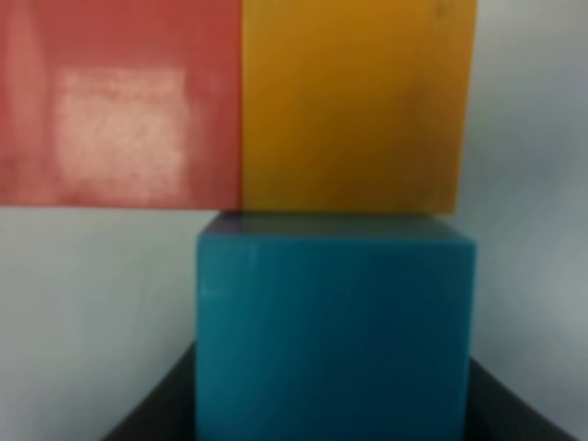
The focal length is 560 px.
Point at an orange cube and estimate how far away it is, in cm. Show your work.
Location: (358, 105)
Edges: (243, 106), (465, 107)
Size in pixels = √((465 - 243)² + (107 - 106)²) = 222 px
Physical size ≈ 4.1 cm
Depth = focal length × physical size / size in pixels = 560 × 4.1 / 222 = 10.3 cm
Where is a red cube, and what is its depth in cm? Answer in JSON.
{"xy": [120, 102], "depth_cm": 10.2}
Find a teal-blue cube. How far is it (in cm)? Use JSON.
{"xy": [335, 322], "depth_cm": 9.1}
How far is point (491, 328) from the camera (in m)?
0.153
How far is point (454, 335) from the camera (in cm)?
9.2
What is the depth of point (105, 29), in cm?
10.0
